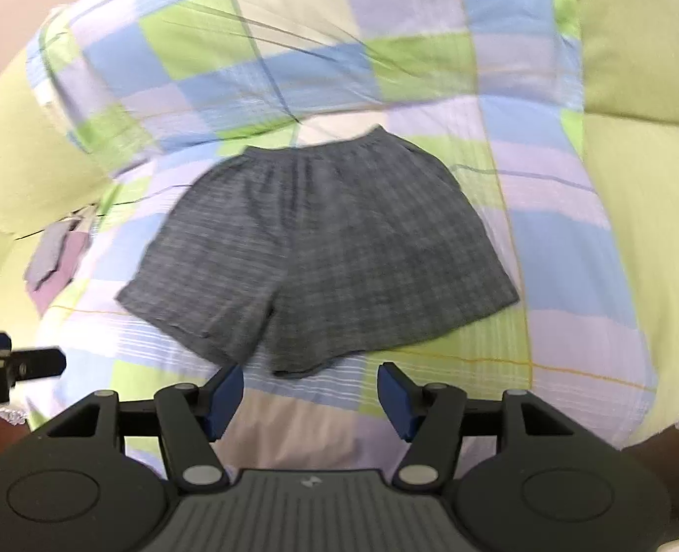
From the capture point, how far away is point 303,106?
60.3cm

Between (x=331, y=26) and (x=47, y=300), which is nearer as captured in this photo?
(x=331, y=26)

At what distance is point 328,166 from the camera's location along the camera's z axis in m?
0.526

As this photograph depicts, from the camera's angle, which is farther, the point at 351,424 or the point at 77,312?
the point at 77,312

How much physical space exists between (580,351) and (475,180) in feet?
0.848

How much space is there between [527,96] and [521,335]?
42.2 cm

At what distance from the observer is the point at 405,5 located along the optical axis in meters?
0.432

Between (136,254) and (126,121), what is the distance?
0.310 meters

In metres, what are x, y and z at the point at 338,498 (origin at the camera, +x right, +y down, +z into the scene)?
(0.000, 0.035, 0.051)

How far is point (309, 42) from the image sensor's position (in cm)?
49.7

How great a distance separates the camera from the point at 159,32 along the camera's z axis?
46.7 centimetres

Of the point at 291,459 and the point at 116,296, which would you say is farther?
the point at 116,296

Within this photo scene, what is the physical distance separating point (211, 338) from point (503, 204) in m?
0.392

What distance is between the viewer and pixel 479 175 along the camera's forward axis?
0.468 meters

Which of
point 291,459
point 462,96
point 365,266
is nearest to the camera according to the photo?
point 291,459

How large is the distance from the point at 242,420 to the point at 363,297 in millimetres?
186

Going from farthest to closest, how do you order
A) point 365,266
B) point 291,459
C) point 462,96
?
1. point 462,96
2. point 365,266
3. point 291,459

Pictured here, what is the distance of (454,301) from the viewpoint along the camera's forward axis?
0.383m

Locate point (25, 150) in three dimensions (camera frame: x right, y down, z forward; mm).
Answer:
(-770, -323, 637)

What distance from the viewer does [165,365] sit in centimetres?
40.3

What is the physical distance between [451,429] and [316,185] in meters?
0.474

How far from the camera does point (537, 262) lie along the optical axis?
38.4cm

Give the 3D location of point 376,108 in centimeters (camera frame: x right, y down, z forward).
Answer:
(6.7, -29.0, 59.9)
